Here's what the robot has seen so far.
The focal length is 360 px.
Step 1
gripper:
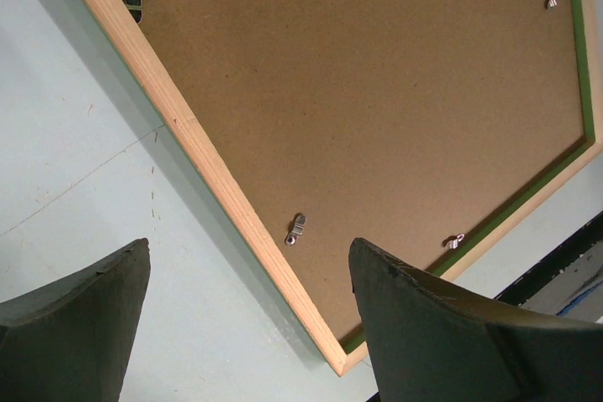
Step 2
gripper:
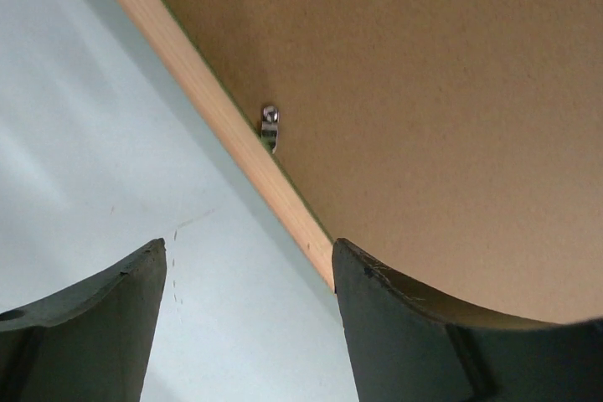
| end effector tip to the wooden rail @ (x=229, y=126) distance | 5.7 centimetres |
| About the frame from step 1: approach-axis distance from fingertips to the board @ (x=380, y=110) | 12.5 centimetres |
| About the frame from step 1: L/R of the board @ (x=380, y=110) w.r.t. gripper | right |
